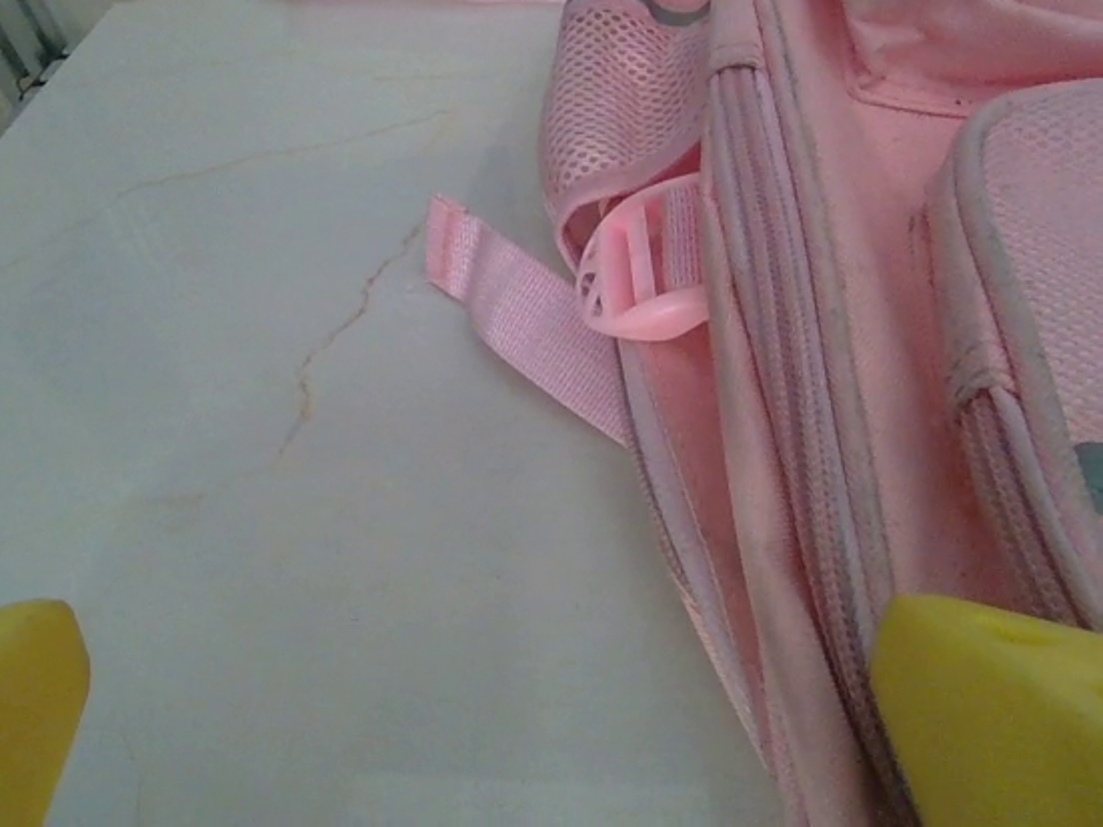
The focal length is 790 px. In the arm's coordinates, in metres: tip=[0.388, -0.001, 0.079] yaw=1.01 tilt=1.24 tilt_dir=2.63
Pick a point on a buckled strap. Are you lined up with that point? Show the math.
Buckled strap: pixel (633, 277)
Spot straight below the gripper: (527, 799)
Offset right in the picture ~ 0.031 m
Offset up in the picture ~ 0.089 m
Picture right, in the arm's axes = (cos(yaw), sin(yaw)) = (cos(1.01), sin(1.01)) = (0.532, 0.847)
Picture up, in the arm's axes = (-sin(yaw), cos(yaw)) = (-0.847, 0.532)
Move = offset right * picture right + offset up * picture up = 0.031 * (0.532, 0.847) + 0.089 * (-0.847, 0.532) = (-0.059, 0.074) m
Goal = tip + move = (0.388, -0.001) + (-0.059, 0.074) = (0.329, 0.073) m
Length of the move = sqrt((-0.059)**2 + 0.074**2) = 0.095 m
Lined up (within 0.02 m)? 0.095 >= 0.02, so no
